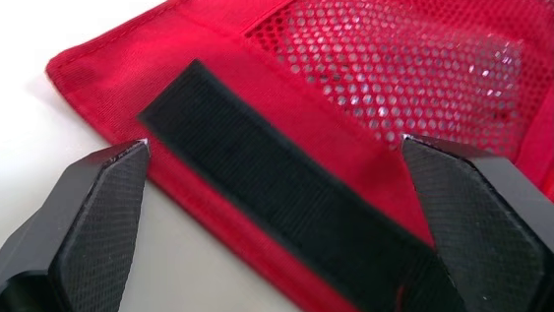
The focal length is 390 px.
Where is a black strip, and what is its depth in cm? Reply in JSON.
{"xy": [380, 267], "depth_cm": 9.5}
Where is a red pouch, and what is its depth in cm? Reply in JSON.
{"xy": [389, 14], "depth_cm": 14.0}
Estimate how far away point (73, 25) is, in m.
0.12
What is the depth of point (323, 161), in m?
0.10
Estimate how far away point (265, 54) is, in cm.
11.9
